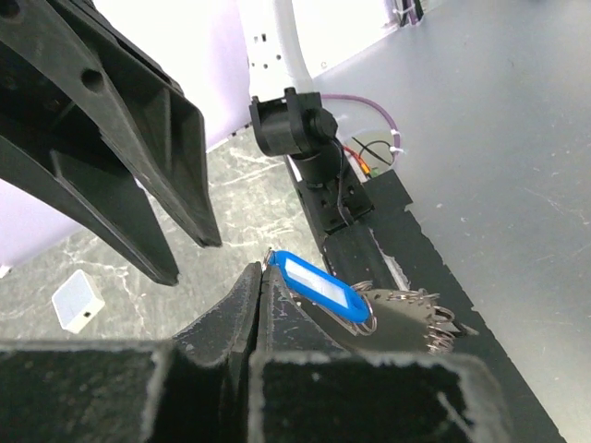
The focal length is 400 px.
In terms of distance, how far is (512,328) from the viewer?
1.169 feet

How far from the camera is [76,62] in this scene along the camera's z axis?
0.143 meters

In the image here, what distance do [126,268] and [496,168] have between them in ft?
1.861

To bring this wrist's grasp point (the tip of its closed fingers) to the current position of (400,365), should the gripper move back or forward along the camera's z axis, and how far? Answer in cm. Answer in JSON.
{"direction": "back", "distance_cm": 11.5}

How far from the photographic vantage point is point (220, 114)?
771mm

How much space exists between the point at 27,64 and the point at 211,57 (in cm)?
58.7

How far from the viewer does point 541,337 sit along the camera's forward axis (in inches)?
13.52

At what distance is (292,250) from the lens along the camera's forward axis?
0.523 m

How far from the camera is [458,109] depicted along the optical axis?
0.537m

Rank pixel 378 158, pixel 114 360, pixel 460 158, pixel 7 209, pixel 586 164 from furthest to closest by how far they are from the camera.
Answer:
pixel 7 209, pixel 378 158, pixel 460 158, pixel 586 164, pixel 114 360

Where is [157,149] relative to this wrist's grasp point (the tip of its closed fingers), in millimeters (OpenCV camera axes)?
(-49, -50, 24)

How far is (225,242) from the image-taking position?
0.589 meters

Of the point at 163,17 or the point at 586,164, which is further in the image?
the point at 163,17

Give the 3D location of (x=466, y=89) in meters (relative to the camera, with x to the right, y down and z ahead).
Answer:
(0.234, -0.180, 0.552)

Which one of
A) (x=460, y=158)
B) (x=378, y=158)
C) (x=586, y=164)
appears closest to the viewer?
(x=586, y=164)

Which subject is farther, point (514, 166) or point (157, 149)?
point (514, 166)

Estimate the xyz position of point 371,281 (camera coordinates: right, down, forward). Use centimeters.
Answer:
(8.4, 6.6, 44.5)

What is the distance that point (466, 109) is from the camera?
1.742 ft

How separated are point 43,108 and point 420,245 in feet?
1.230

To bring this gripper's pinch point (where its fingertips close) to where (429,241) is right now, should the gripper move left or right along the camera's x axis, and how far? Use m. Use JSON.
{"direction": "right", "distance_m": 0.158}

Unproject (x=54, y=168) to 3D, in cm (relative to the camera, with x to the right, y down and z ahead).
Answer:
(-10.1, -2.2, 16.3)

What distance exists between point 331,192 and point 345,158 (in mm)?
57

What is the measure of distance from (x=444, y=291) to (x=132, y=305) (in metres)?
0.446

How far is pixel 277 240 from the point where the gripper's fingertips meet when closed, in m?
0.396

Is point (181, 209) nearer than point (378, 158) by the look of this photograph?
Yes

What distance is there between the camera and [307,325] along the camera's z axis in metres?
0.088

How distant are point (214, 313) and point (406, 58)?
65.8 cm
